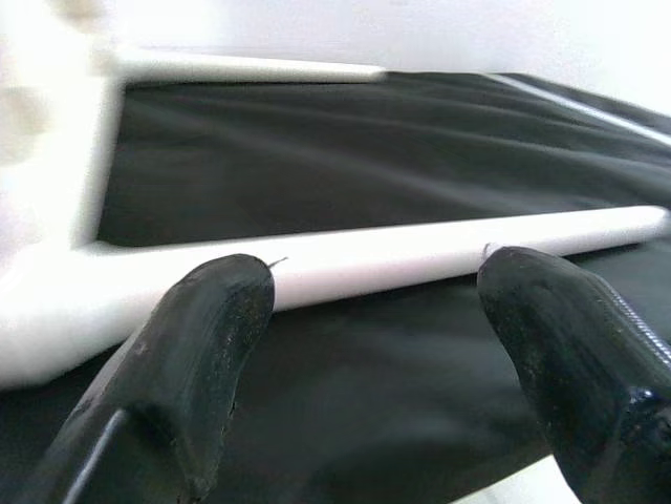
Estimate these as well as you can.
distance from the leg @ 419,256 to pixel 529,320 (centimetres)? Roughly is fine.
15 centimetres
how far away is the leg @ 419,256 from the camera in this shot
[centimetres] Roughly is fine.
22 centimetres
What's the depth to pixel 263,305 (centimetres)? Roughly is fine.
9 centimetres
Checking: how far is pixel 532,293 from my camera right now (centimetres)? Roughly is fine.
8 centimetres
